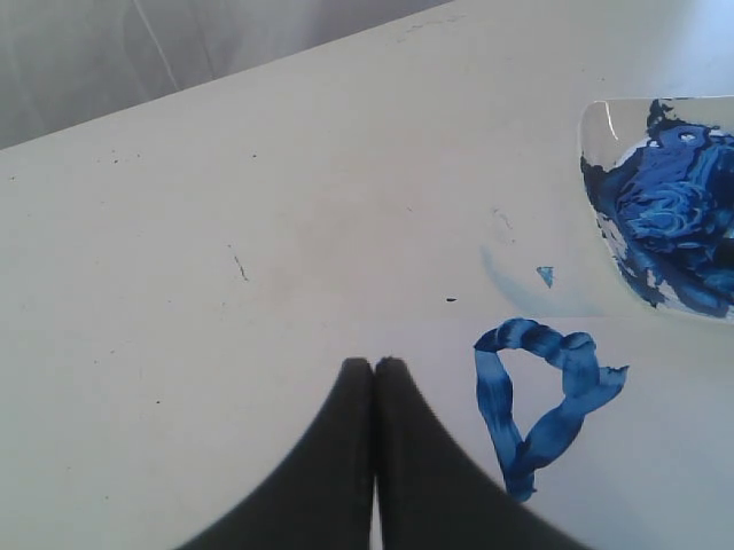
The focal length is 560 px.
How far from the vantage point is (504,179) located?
0.515 meters

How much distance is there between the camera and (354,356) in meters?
0.404

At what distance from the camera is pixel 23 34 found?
54.3 centimetres

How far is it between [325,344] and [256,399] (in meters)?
0.061

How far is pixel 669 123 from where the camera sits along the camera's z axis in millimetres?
515

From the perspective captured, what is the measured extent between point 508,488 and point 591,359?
0.109 metres

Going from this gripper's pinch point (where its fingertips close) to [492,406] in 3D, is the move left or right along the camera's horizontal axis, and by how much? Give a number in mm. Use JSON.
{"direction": "right", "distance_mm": 83}

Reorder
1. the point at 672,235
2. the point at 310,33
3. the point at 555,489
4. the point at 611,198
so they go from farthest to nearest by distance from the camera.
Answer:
the point at 310,33, the point at 611,198, the point at 672,235, the point at 555,489

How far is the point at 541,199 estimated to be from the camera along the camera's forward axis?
49.5 cm

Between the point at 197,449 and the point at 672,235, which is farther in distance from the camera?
the point at 672,235

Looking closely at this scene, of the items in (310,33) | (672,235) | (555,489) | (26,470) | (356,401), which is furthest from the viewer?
(310,33)

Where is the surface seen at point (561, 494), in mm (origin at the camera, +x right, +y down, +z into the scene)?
(116, 144, 336)

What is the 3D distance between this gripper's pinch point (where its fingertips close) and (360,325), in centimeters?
30.3

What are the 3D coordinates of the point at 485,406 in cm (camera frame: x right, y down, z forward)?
(8.0, 10.3, 37.4)

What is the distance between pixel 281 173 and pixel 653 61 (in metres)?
0.425

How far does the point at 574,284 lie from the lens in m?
0.433

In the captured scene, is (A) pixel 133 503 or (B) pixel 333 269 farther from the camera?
(B) pixel 333 269

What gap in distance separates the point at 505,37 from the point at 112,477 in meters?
0.600

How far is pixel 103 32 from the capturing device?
576mm

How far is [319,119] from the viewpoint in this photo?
0.593m

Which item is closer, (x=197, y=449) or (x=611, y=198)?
(x=197, y=449)

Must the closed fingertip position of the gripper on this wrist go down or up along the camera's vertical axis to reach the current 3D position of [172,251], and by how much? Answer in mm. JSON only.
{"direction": "up", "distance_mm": 31}

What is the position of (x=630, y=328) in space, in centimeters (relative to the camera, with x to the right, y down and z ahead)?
(18.9, 5.6, 40.6)

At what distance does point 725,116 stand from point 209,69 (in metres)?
0.533

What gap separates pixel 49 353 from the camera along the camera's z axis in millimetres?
425

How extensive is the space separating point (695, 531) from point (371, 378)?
12.26 inches

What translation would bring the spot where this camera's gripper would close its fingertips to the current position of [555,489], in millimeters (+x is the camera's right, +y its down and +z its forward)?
(112, 111, 219)
